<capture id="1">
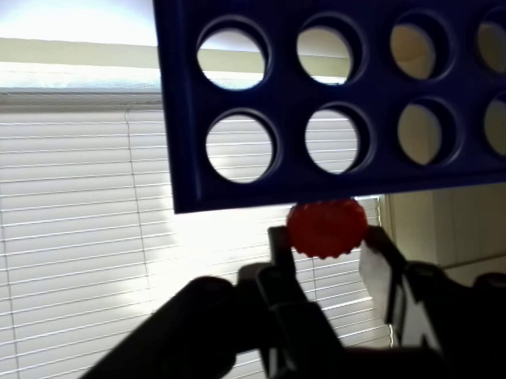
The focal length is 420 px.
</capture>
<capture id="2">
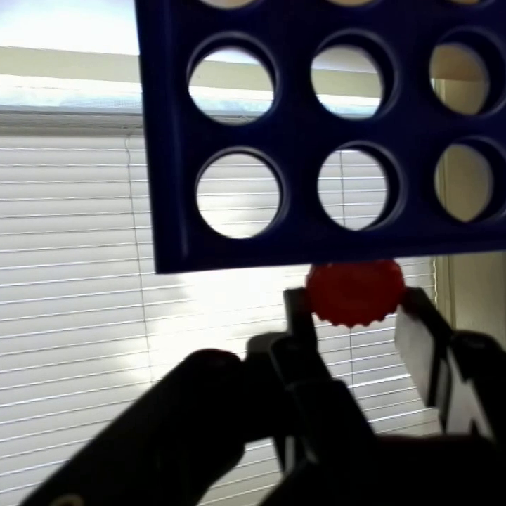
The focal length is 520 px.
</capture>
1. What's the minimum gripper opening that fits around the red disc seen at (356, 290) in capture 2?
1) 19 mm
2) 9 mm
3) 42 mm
1)
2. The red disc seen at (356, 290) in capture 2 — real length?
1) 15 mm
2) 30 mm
2)
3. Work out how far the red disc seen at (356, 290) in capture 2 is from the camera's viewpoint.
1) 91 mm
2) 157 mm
2)
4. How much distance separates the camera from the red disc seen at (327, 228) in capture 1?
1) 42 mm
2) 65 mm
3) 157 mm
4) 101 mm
3)
